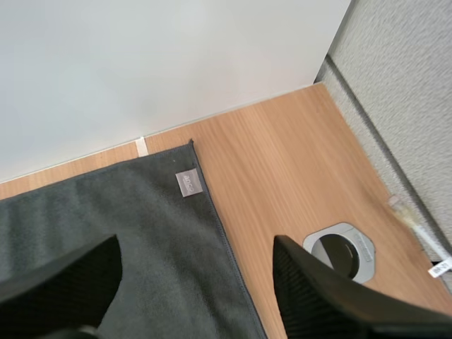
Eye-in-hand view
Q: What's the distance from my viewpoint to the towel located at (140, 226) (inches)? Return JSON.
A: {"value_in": 12.4}
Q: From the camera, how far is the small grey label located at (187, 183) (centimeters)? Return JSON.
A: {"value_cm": 33.2}
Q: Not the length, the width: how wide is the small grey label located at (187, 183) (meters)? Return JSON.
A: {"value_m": 0.024}
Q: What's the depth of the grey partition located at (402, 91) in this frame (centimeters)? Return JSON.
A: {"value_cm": 27.9}
